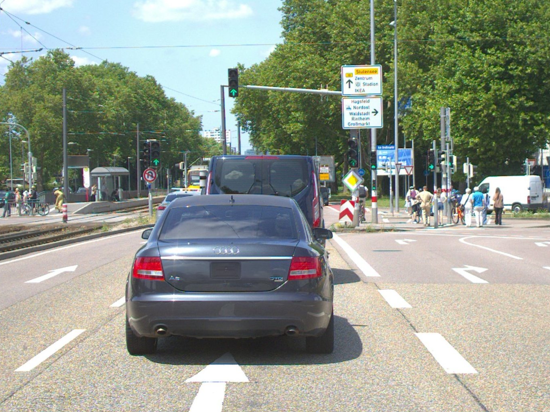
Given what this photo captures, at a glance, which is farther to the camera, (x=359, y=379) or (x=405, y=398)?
(x=359, y=379)

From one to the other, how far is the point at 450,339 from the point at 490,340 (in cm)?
40

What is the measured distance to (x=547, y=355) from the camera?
41.2 feet

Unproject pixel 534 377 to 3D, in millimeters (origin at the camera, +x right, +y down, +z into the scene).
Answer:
(2084, 1368, 11059)

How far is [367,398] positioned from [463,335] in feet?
14.4

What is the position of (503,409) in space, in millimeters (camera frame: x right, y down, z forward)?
(1576, 1396, 9486)

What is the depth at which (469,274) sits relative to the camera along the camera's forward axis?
2376cm

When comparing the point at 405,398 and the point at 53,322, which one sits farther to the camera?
the point at 53,322

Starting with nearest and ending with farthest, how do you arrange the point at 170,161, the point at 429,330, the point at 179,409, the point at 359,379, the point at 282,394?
the point at 179,409, the point at 282,394, the point at 359,379, the point at 429,330, the point at 170,161

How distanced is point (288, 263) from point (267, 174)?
9.56 meters

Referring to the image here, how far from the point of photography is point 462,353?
12.6 m

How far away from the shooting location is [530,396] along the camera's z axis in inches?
396

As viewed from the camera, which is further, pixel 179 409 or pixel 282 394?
pixel 282 394

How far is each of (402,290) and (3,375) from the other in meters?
9.70

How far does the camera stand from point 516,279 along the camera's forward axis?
22.7 meters

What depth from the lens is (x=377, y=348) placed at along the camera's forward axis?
511 inches

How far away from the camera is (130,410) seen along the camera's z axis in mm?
9467

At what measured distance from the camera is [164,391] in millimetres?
10278

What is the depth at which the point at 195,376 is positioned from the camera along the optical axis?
36.3ft

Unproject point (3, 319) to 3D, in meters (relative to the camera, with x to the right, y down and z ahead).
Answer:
(-3.07, 1.28, 15.66)

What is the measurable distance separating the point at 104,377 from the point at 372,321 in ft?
16.7

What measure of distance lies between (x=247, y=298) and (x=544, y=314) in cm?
619

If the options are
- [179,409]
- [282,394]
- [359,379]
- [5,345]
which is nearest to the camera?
[179,409]
